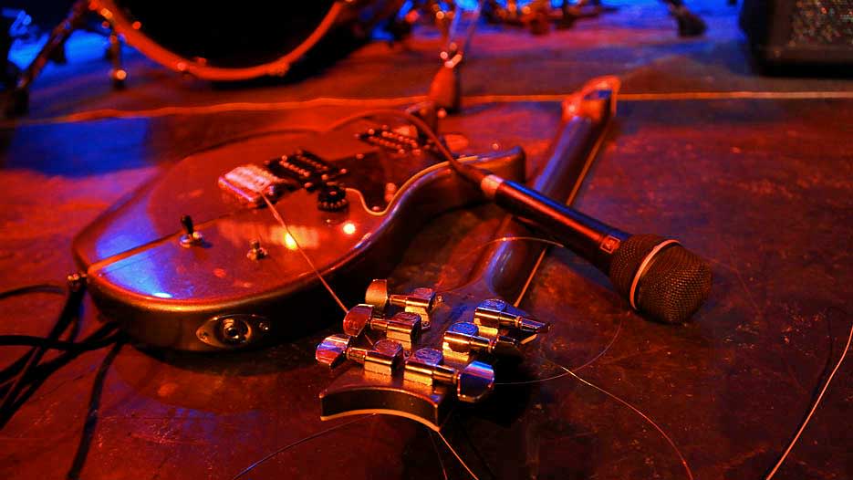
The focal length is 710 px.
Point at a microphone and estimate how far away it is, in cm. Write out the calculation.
Pixel: (615, 253)
Opposite edges: (469, 171), (704, 300)
Size in pixels = √((704 − 469)² + (300 − 171)²) = 268 px
Actual size ≈ 16.8 cm
Depth = focal length × actual size ÷ size in pixels = 710 × 16.8 ÷ 268 = 44.5 cm
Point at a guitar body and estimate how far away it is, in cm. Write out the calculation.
Pixel: (230, 226)
Opposite edges: (91, 292), (522, 153)
Size in pixels = √((522 − 91)² + (292 − 153)²) = 453 px
Actual size ≈ 30.9 cm
Depth = focal length × actual size ÷ size in pixels = 710 × 30.9 ÷ 453 = 48.4 cm
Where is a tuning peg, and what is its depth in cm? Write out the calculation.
Pixel: (450, 375)
Opposite edges: (406, 362), (494, 386)
Size in pixels = √((494 − 406)² + (386 − 362)²) = 91 px
Actual size ≈ 4.5 cm
Depth = focal length × actual size ÷ size in pixels = 710 × 4.5 ÷ 91 = 35.1 cm
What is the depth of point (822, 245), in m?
0.535
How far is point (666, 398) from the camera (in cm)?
41.1
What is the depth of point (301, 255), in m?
0.460
